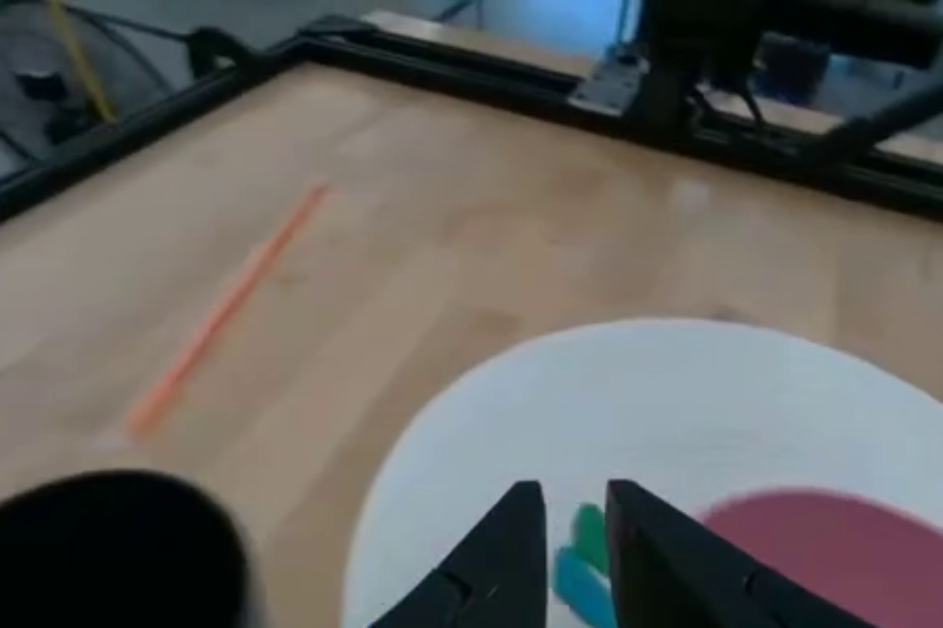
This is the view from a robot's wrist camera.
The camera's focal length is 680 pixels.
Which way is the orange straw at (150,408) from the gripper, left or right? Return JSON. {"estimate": "left"}
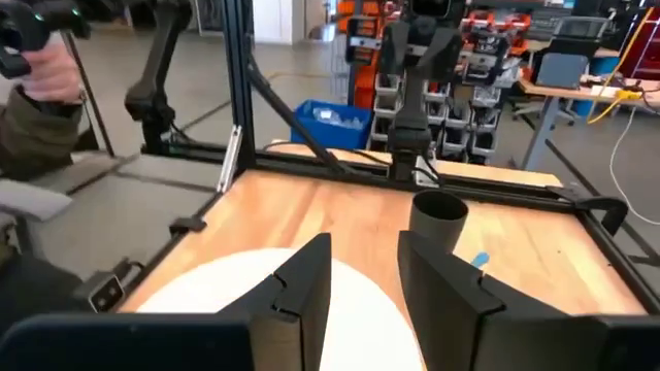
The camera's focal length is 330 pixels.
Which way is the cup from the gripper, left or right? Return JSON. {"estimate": "right"}
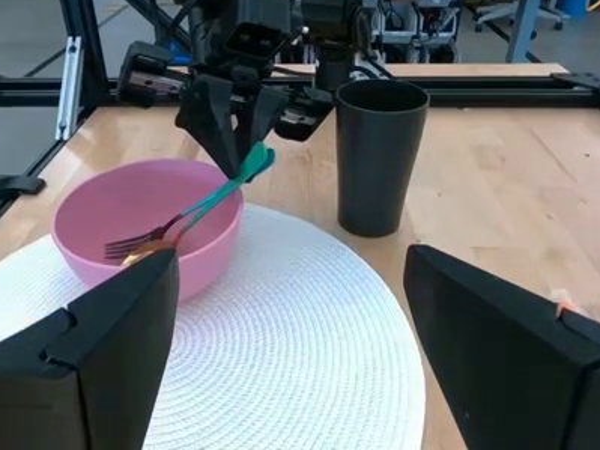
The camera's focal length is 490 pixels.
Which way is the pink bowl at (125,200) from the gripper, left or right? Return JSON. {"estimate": "left"}
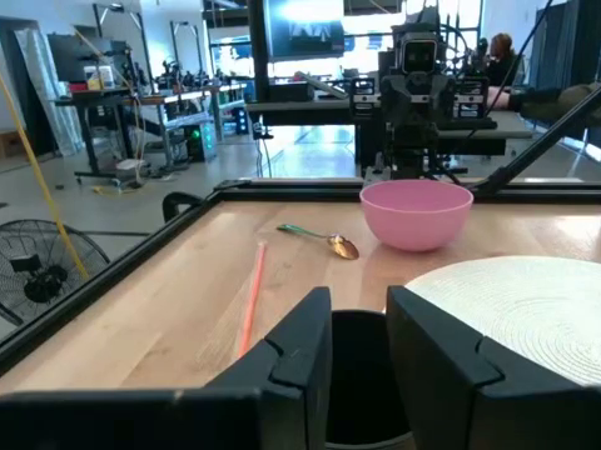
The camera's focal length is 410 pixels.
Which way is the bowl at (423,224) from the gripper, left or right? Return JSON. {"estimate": "right"}
